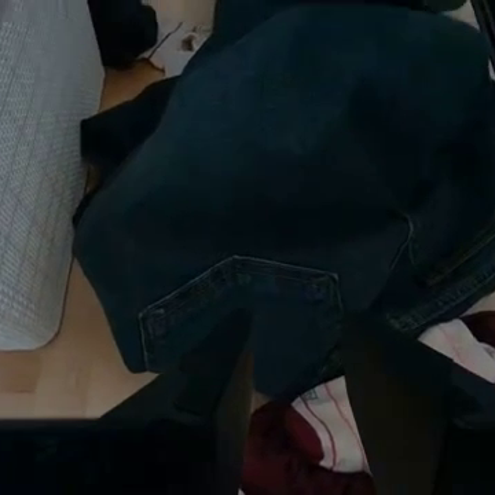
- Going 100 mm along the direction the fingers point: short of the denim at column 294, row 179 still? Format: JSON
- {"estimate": true}
